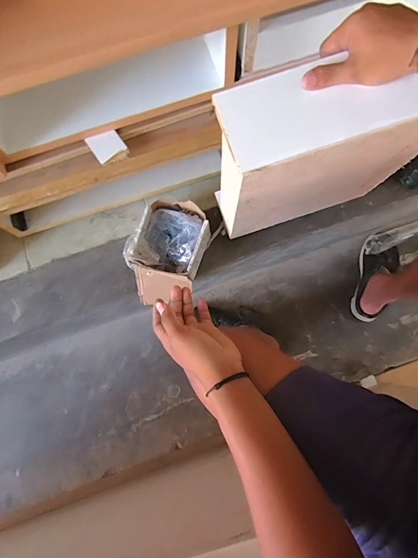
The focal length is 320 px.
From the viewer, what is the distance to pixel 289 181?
1.412 ft

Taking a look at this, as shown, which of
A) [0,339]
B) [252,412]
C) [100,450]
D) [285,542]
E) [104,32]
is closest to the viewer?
[285,542]

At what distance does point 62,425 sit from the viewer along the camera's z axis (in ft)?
2.969

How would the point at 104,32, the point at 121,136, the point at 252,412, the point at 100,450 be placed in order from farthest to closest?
the point at 100,450 > the point at 121,136 > the point at 104,32 > the point at 252,412

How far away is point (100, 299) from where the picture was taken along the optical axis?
733 mm

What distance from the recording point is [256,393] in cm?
37.0

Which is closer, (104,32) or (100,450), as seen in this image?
(104,32)

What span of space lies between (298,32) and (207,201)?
1.147 feet

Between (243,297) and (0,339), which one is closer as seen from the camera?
(0,339)

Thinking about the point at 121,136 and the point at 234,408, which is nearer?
the point at 234,408

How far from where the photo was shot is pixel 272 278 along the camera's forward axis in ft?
3.123

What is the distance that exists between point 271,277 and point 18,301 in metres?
0.662

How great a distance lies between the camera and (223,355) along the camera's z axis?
1.254ft

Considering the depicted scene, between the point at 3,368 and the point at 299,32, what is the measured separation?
3.612 feet

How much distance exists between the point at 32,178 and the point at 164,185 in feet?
0.913

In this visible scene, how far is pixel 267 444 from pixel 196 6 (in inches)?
19.97

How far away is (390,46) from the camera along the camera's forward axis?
323 millimetres

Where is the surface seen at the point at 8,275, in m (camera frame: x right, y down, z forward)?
(-0.468, -0.008, 0.751)

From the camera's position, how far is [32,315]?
747mm

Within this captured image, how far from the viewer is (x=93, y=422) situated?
900 mm

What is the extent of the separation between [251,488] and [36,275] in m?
0.654

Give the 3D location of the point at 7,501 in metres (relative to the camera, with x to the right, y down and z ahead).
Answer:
(-0.545, 0.601, 0.870)

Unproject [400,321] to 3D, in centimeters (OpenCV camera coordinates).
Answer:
(55.3, 12.2, 92.9)
